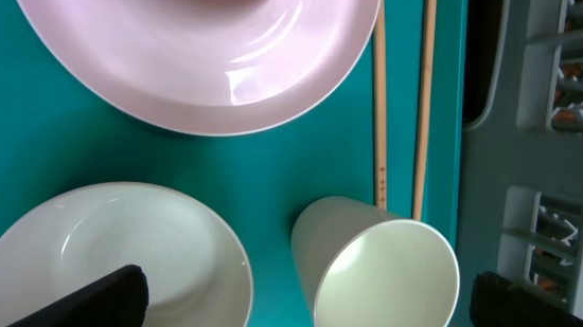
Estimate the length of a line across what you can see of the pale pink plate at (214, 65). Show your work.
Real span ≈ 16.0 cm
Edge pixels: (53, 53), (360, 53)
Span in pixels = 360 − 53 = 307 px
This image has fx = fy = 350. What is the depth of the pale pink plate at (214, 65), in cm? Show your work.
Distance = focal length × real span ÷ span in pixels = 350 × 16.0 ÷ 307 = 18.2 cm
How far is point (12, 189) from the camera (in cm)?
18.7
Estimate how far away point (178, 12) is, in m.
0.19
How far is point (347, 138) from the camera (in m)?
0.23
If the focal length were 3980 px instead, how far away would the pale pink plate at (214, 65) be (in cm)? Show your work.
Distance = focal length × real span ÷ span in pixels = 3980 × 16.0 ÷ 307 = 207.4 cm
